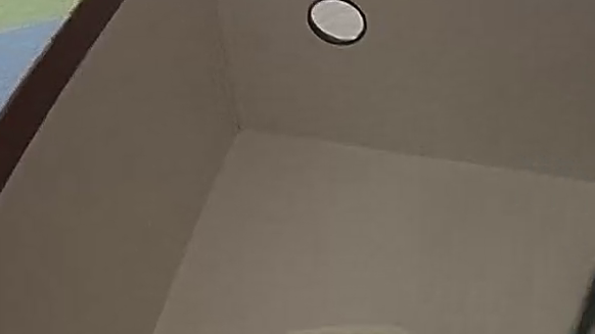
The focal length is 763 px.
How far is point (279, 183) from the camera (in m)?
0.288
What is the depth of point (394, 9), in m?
0.241
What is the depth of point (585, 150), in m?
0.270
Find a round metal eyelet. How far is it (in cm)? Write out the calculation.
Position in the image: (335, 23)
Opposite edges: (307, 15), (367, 27)
Apparent span = sqrt((367 - 307)**2 + (27 - 15)**2) = 61 px
True span ~ 2.1 cm
Distance = focal length * true span / apparent span = 763 * 2.1 / 61 = 26.3 cm
